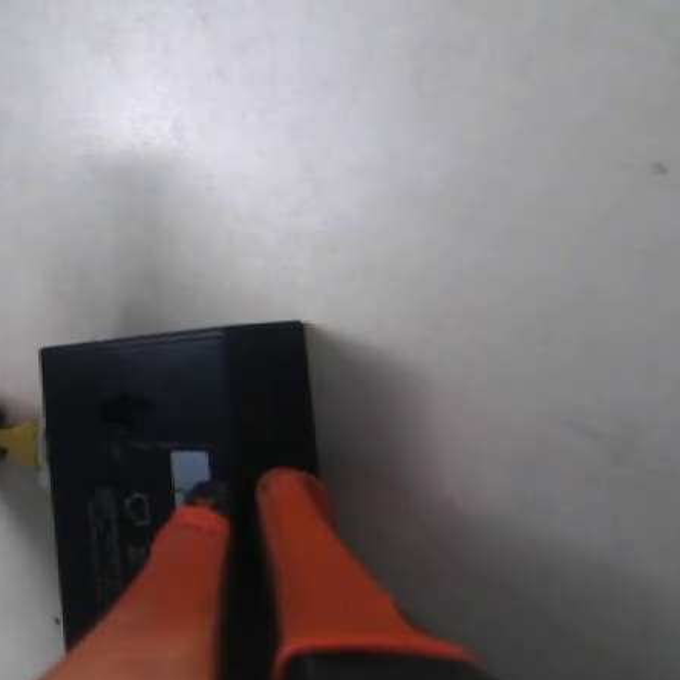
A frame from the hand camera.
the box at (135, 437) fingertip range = 0.026 m
